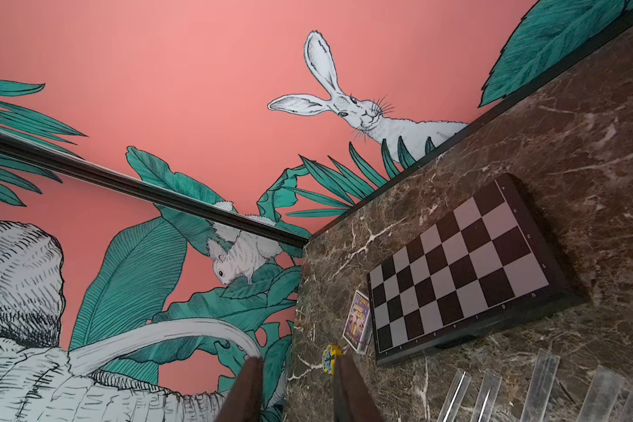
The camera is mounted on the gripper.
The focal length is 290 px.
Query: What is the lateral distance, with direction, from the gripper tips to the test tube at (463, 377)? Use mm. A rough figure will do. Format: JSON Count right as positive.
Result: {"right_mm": 197}
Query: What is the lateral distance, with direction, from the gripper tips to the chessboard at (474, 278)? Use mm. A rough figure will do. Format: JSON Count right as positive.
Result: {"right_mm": 207}
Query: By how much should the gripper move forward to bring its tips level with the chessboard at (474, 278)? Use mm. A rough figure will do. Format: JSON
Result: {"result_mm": 208}
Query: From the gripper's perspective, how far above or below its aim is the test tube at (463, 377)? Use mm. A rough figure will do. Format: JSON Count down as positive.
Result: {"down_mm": 250}
